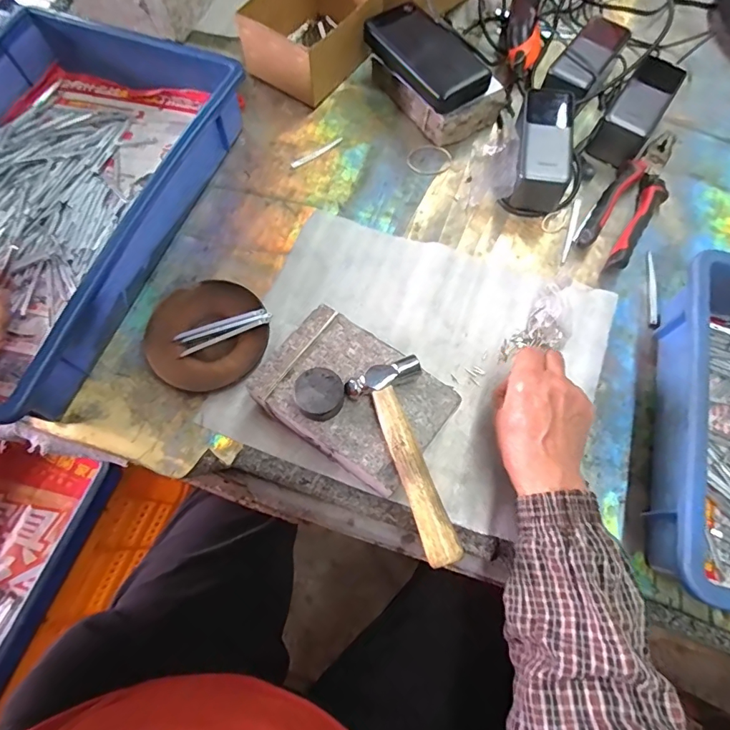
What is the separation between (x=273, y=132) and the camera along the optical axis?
1.801 ft

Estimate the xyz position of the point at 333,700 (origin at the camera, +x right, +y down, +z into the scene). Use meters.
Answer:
(-0.030, 0.320, 0.431)

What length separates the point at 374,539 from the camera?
15.45 inches

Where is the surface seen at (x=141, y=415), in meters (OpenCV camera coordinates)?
(-0.210, 0.047, 0.425)

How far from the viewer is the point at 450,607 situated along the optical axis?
44.4 centimetres

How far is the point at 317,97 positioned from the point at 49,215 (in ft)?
1.10

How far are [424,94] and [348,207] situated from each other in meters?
0.15

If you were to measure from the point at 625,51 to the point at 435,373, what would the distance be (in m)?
0.51

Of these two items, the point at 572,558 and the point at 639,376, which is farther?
the point at 639,376

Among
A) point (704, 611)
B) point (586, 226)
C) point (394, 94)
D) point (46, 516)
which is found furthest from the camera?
point (46, 516)

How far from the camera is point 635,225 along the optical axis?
0.48m

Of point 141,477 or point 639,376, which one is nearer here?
point 639,376

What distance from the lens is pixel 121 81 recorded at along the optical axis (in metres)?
0.56

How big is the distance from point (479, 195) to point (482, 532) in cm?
35.9

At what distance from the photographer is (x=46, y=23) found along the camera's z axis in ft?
1.69

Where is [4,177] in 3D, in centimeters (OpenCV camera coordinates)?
(-39.3, -20.4, 49.2)

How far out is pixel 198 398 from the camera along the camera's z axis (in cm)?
42.6

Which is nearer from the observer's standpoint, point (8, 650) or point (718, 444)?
point (718, 444)

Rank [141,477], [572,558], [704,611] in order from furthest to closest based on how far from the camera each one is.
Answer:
[141,477] → [704,611] → [572,558]

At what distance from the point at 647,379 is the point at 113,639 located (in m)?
0.54

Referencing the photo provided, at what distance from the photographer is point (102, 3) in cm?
57.4

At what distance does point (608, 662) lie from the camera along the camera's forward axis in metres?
0.27

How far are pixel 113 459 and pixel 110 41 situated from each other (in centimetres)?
49.1
